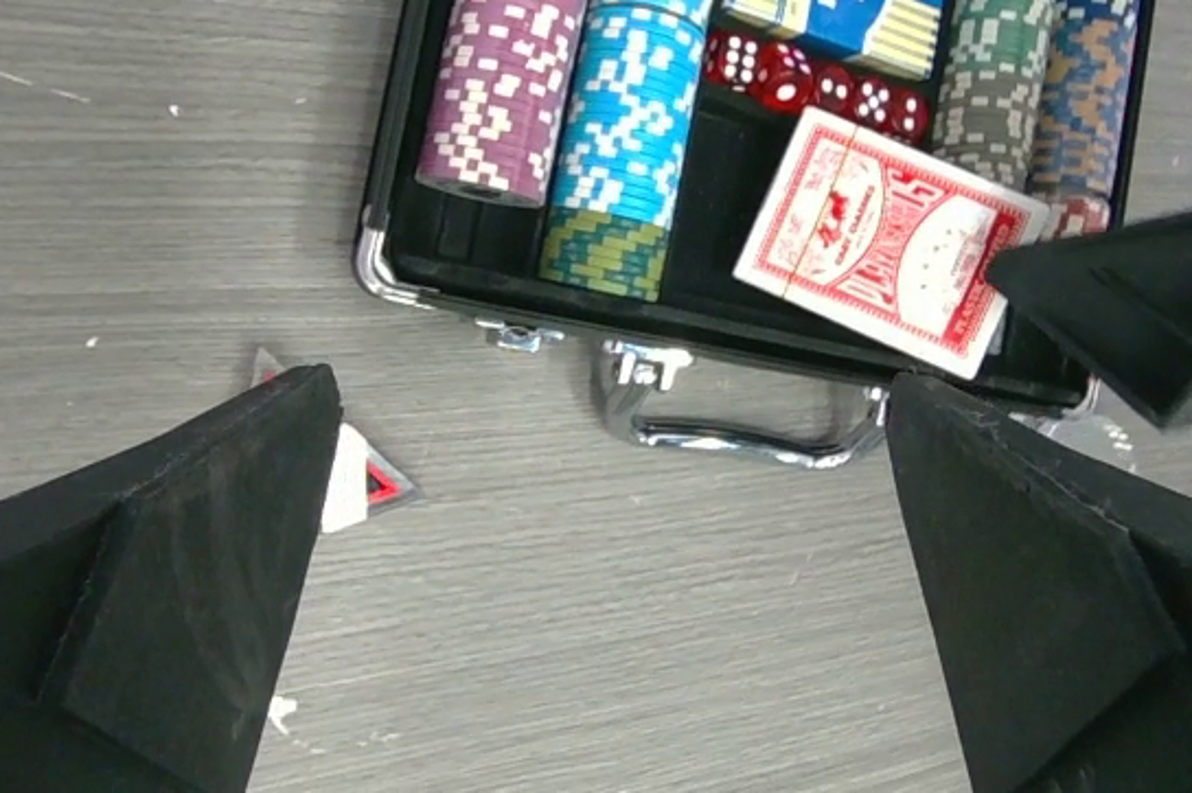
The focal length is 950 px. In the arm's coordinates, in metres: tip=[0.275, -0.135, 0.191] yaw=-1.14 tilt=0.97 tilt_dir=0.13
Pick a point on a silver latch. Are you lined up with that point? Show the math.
Silver latch: at (513, 338)
Spot straight below the gripper: (401, 342)
Gap right in the image: about 0.028 m
Gap up in the image: about 0.001 m
Image right, in the arm's axes = (cos(yaw), sin(yaw)) = (cos(-1.14), sin(-1.14)) = (0.418, -0.909)
Image up, in the arm's axes = (-sin(yaw), cos(yaw)) = (0.909, 0.418)
Move = gap right * image right + gap up * image up = 0.028 * (0.418, -0.909) + 0.001 * (0.909, 0.418) = (0.013, -0.025) m
Goal = tip + move = (0.275, -0.135) + (0.013, -0.025) = (0.288, -0.160) m
Length of the move = sqrt(0.013^2 + (-0.025)^2) = 0.028 m
Lined up (within 0.02 m)? 0.028 >= 0.02, so no
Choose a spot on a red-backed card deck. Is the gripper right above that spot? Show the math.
Red-backed card deck: at (881, 233)
Spot straight below the gripper: (401, 342)
Gap right in the image: about 0.155 m
Gap up in the image: about 0.036 m
Image right, in the arm's axes = (cos(yaw), sin(yaw)) = (cos(-1.14), sin(-1.14)) = (0.418, -0.909)
Image up, in the arm's axes = (-sin(yaw), cos(yaw)) = (0.909, 0.418)
Move = gap right * image right + gap up * image up = 0.155 * (0.418, -0.909) + 0.036 * (0.909, 0.418) = (0.098, -0.126) m
Goal = tip + move = (0.275, -0.135) + (0.098, -0.126) = (0.373, -0.261) m
Length of the move = sqrt(0.098^2 + (-0.126)^2) = 0.160 m
Lined up (within 0.02 m)? 0.160 >= 0.02, so no
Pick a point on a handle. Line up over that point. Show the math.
Handle: at (636, 366)
Spot straight below the gripper: (401, 342)
Gap right in the image: about 0.071 m
Gap up in the image: about -0.008 m
Image right, in the arm's axes = (cos(yaw), sin(yaw)) = (cos(-1.14), sin(-1.14)) = (0.418, -0.909)
Image up, in the arm's axes = (-sin(yaw), cos(yaw)) = (0.909, 0.418)
Move = gap right * image right + gap up * image up = 0.071 * (0.418, -0.909) + (-0.008) * (0.909, 0.418) = (0.022, -0.068) m
Goal = tip + move = (0.275, -0.135) + (0.022, -0.068) = (0.297, -0.203) m
Length of the move = sqrt(0.022^2 + (-0.068)^2) = 0.071 m
Lined up already (within 0.02 m)? 0.071 >= 0.02, so no
